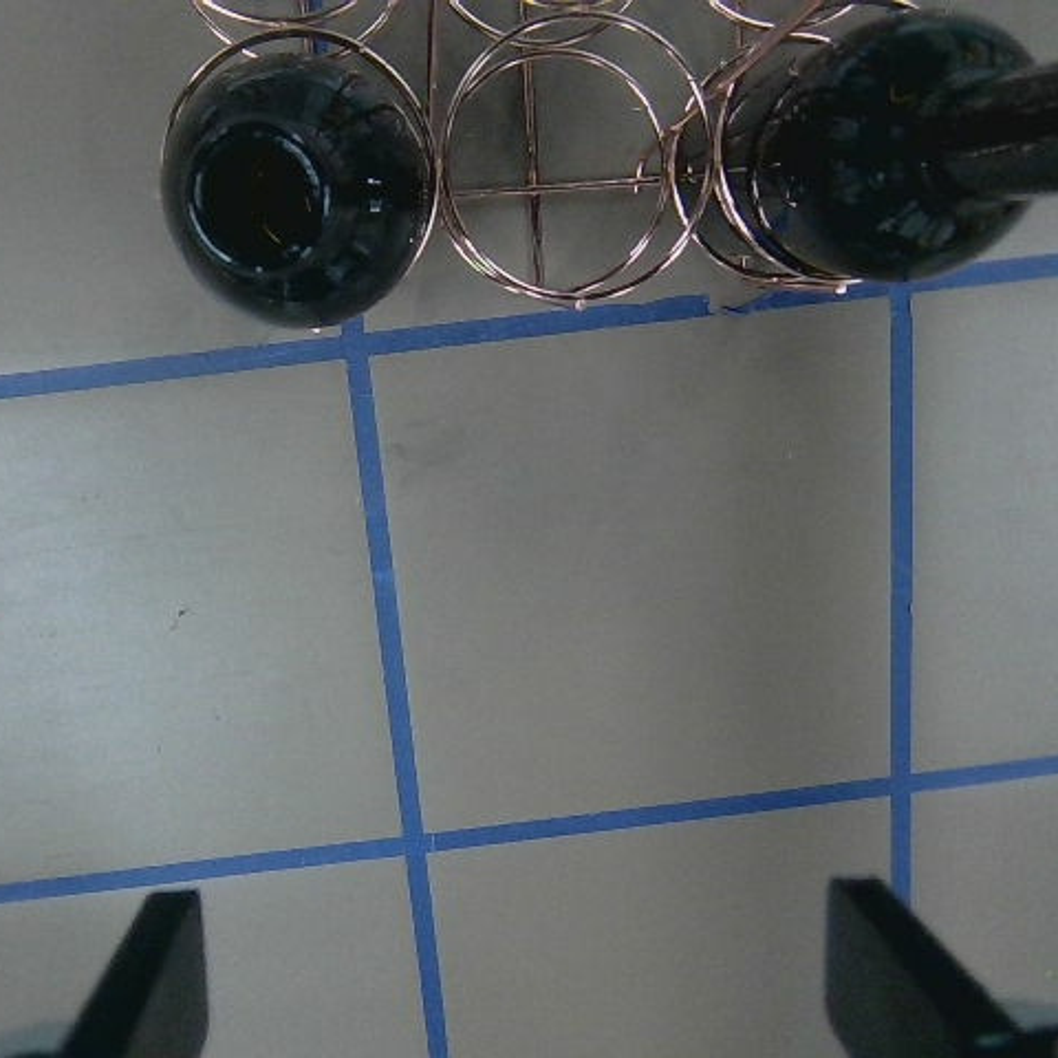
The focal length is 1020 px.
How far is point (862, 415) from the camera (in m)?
0.453
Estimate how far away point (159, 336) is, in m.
0.434
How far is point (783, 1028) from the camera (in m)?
0.524
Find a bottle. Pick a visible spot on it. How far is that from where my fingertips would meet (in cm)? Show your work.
Where the fingertips would meet: pixel (509, 905), depth ≈ 16.0 cm
Bottle: pixel (298, 166), depth ≈ 17.9 cm
Ahead = object depth - fingertip depth = 17.9 - 16.0 = 1.9 cm
Right of the fingertips ≈ -3.6 cm
Down from the fingertips ≈ -12.3 cm
Total distance = √(ahead² + right² + down²) = √(1.9² + (-3.6)² + (-12.3)²) = 13.0 cm
